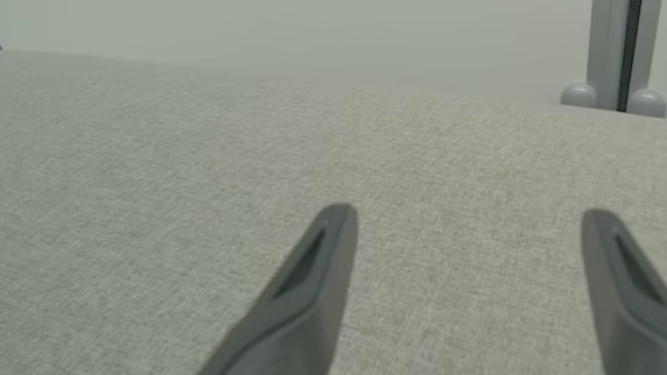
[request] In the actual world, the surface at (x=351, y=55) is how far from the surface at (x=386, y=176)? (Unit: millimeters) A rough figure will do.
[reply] Roughly 471 mm
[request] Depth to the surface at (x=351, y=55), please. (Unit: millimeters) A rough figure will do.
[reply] Roughly 703 mm
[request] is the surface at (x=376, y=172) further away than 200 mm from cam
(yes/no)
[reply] Yes
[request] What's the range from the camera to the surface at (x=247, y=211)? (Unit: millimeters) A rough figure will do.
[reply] Roughly 252 mm
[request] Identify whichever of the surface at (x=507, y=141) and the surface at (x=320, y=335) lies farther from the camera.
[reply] The surface at (x=507, y=141)
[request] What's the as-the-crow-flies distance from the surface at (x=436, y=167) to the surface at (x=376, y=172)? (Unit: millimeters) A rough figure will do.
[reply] Roughly 28 mm
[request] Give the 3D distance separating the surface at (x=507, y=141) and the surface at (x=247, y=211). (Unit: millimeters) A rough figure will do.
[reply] Roughly 126 mm
